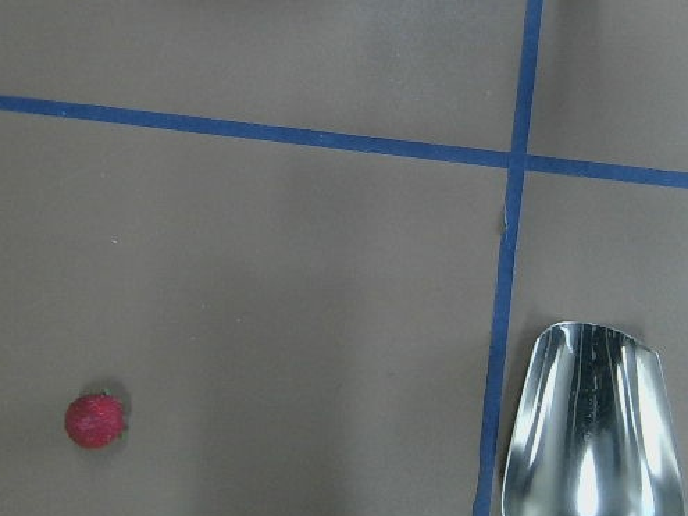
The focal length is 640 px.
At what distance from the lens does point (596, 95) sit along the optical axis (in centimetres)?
39.1

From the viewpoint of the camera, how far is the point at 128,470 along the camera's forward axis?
1.299ft

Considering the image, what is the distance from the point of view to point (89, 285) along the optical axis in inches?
15.95

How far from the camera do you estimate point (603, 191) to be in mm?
387

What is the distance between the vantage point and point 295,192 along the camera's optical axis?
0.400 meters

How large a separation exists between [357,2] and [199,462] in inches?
11.84

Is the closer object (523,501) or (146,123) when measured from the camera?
(523,501)

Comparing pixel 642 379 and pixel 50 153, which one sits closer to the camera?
pixel 642 379

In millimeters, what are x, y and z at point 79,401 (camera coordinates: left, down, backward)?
(151, 82, -382)

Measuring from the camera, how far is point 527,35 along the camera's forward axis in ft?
1.301

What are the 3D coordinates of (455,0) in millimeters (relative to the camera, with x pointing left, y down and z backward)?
(-71, -164, -401)

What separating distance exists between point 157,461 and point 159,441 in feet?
0.037

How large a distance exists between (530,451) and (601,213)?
14.8 centimetres

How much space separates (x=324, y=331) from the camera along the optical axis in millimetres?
393

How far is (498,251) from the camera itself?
1.276 feet

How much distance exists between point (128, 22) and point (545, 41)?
0.267 metres

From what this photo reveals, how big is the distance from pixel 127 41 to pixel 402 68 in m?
0.177

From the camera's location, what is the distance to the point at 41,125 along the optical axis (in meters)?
0.414

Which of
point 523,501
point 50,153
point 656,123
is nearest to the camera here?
point 523,501

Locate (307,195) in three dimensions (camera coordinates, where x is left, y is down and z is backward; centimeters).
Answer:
(2.2, -3.9, -39.9)

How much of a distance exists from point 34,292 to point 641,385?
0.367 m

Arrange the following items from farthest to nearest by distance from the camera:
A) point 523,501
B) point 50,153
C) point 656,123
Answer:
point 50,153 → point 656,123 → point 523,501

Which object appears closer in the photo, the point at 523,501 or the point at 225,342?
the point at 523,501
